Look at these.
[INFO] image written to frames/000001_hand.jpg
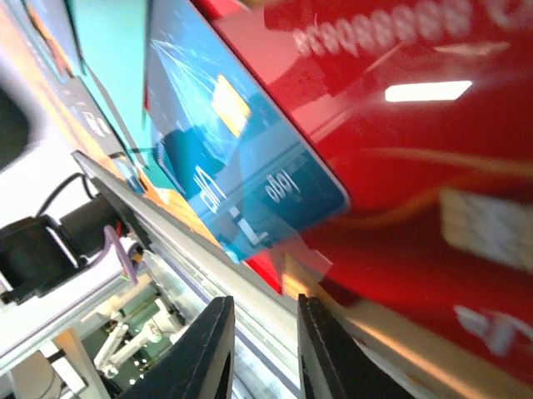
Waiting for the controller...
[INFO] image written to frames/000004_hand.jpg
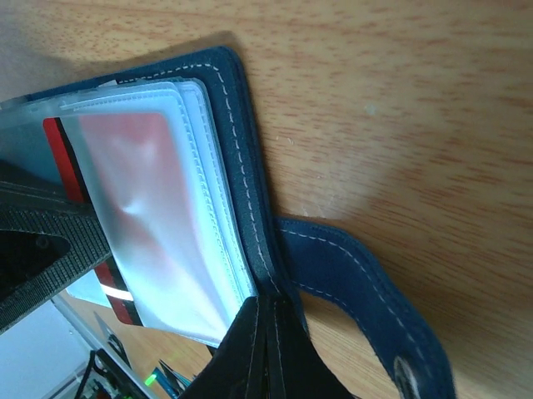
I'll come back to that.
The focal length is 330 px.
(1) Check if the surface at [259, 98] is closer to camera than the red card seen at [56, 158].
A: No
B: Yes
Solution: B
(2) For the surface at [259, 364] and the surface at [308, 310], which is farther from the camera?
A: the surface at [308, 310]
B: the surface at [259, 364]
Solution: A
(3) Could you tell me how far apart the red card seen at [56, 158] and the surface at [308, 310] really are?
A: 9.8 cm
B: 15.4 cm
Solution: A
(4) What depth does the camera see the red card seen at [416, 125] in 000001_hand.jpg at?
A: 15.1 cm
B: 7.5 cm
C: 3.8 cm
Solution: C
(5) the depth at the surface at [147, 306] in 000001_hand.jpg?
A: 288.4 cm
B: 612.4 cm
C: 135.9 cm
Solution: C
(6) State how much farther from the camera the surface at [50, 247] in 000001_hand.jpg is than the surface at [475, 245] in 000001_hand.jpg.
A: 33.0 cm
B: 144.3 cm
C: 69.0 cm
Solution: A
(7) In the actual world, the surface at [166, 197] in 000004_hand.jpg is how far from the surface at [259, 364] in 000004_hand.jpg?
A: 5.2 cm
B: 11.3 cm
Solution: A
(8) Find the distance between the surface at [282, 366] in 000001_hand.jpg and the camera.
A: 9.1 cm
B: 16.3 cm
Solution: B
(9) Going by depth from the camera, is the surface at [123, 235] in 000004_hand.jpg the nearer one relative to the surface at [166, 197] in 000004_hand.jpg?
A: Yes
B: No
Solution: B
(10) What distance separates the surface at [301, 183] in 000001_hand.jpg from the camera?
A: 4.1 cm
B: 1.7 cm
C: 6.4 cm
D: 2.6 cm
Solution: C
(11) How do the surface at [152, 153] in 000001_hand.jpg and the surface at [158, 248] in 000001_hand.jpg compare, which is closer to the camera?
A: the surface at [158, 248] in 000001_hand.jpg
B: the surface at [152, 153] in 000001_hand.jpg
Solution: B
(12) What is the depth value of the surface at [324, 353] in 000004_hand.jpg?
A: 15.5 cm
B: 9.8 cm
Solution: B
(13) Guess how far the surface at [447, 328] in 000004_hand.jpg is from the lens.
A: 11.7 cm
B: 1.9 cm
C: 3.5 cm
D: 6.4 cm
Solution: D
